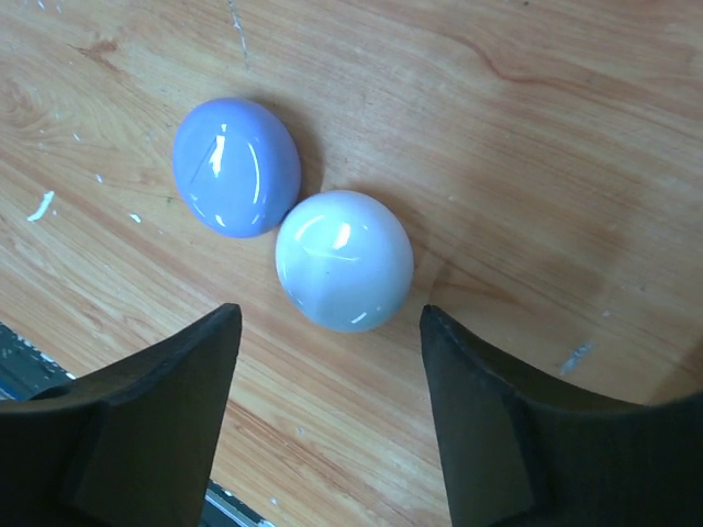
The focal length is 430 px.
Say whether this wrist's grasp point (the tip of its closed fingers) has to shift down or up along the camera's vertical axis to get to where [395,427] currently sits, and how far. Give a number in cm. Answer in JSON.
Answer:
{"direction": "down", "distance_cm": 5.0}

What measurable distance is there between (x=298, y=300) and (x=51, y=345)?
215 mm

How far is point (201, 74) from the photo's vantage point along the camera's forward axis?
16.0 centimetres

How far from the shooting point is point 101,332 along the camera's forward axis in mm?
244

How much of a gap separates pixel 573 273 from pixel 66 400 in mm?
131

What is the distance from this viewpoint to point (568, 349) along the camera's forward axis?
138mm

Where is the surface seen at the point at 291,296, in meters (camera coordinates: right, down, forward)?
(-0.020, 0.013, 0.154)

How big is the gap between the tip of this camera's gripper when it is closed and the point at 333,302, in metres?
0.007

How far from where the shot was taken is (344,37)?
0.440ft

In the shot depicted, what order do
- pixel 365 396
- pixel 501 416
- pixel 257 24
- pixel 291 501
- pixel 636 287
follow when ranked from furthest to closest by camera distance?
1. pixel 291 501
2. pixel 365 396
3. pixel 257 24
4. pixel 636 287
5. pixel 501 416

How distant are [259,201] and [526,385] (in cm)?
10.0

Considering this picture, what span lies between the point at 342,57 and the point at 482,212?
0.219 ft

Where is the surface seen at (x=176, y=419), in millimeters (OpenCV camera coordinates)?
(-38, 35, 94)

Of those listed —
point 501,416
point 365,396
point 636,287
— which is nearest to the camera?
point 501,416

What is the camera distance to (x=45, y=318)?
0.869 feet

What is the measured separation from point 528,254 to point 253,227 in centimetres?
9.2

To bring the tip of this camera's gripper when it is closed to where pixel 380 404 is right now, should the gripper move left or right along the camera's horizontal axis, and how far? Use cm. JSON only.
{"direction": "right", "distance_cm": 2.0}

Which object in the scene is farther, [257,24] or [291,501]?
[291,501]

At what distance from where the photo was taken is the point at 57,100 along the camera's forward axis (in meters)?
0.196

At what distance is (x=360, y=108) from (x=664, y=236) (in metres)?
0.096

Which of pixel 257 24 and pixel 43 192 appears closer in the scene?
pixel 257 24

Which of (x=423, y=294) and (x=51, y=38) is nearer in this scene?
(x=423, y=294)

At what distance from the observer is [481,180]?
132mm

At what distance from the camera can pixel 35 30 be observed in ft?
0.614

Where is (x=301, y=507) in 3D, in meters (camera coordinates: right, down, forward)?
(-0.024, 0.129, 0.221)

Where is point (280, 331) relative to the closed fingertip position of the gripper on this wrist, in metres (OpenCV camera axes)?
(-0.023, 0.011, 0.037)

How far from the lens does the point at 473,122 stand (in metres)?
0.127
